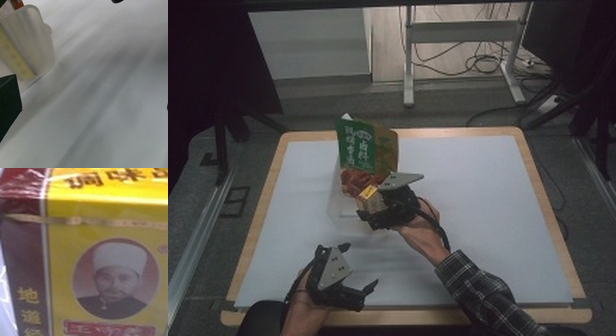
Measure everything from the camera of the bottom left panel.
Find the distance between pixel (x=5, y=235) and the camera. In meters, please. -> 0.077 m.
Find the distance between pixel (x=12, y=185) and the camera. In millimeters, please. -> 74 mm.
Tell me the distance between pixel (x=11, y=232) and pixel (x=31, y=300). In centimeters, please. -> 2.7 cm.
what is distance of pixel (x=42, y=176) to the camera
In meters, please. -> 0.077 m.
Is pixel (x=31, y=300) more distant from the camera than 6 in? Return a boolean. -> False
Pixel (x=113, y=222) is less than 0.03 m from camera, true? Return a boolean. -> False
